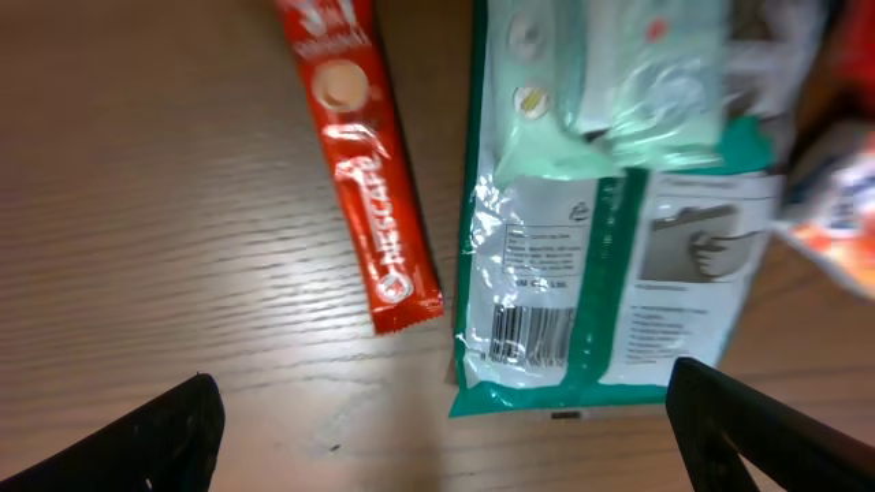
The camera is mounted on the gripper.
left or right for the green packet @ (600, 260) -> right
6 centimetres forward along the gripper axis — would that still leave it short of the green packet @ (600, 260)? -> yes
